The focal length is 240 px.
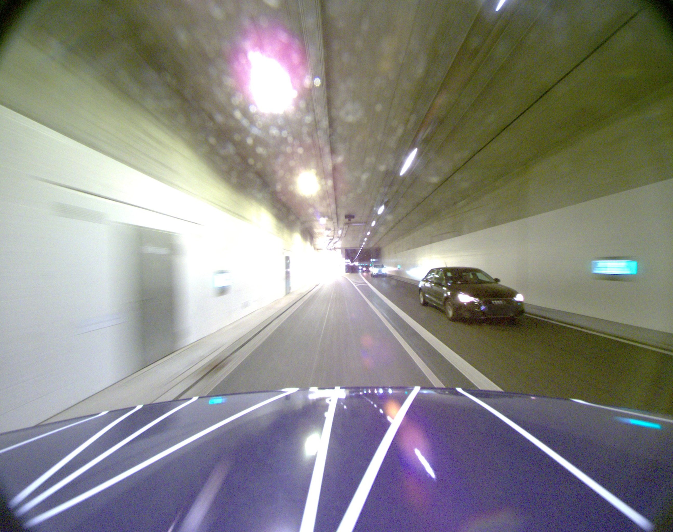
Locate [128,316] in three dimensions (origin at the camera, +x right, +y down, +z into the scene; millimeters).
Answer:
(-2994, 684, 3388)

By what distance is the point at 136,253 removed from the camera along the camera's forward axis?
3555 mm

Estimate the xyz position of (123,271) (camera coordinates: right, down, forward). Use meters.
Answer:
(-2.99, 0.03, 3.29)

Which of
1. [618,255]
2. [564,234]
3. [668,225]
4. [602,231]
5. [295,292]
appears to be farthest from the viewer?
[295,292]

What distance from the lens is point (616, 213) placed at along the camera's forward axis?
549 centimetres

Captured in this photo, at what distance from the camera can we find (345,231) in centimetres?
2206

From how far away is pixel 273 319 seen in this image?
773cm

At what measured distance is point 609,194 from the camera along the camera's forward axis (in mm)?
5599

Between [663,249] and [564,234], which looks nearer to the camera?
[663,249]

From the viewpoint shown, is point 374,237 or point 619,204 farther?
point 374,237

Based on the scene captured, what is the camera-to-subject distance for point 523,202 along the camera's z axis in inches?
329

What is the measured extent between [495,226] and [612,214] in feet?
14.6

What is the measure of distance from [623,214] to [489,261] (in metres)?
5.15

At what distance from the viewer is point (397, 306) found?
9.84 m

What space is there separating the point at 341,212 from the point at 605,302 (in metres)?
12.0

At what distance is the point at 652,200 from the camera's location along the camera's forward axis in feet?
15.8

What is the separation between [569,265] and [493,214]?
4111mm

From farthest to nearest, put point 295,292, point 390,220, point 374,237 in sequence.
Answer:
point 374,237, point 390,220, point 295,292

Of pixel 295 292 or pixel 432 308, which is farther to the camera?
pixel 295 292

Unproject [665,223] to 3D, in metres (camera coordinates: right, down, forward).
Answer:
(6.42, -0.88, 4.64)

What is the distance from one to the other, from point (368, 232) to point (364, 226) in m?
4.10

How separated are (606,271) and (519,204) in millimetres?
3760

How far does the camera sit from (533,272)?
794cm
